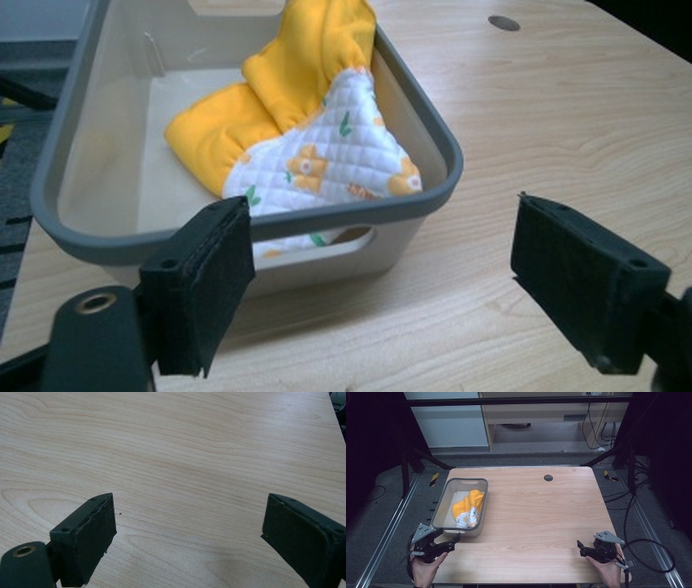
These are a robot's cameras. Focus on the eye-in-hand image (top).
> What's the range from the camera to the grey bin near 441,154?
I'd say 19.8 centimeters.
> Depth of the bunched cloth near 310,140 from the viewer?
About 23.0 centimeters from the camera.
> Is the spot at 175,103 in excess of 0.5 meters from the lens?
No
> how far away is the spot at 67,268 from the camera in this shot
It's roughly 21.1 centimeters from the lens.
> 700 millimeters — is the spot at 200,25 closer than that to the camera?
Yes
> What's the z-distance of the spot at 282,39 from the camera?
It's about 25.8 centimeters away.
